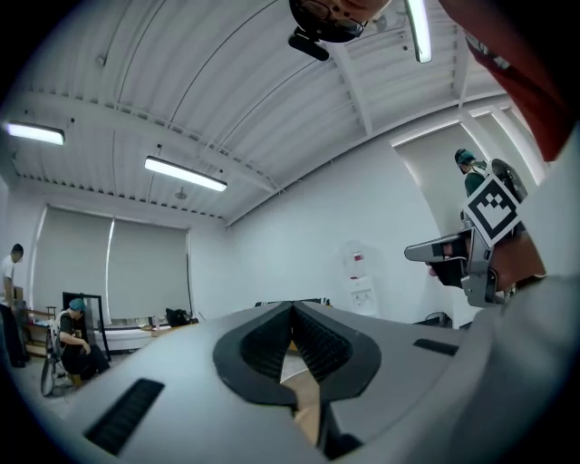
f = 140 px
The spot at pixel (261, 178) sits 247.1 cm from the camera.
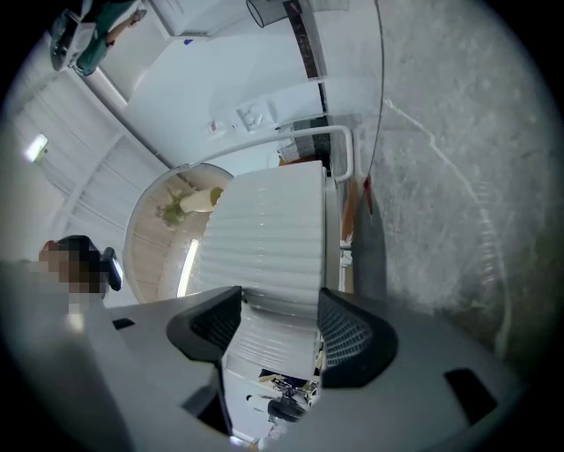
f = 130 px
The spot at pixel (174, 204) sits 52.4 cm from the camera.
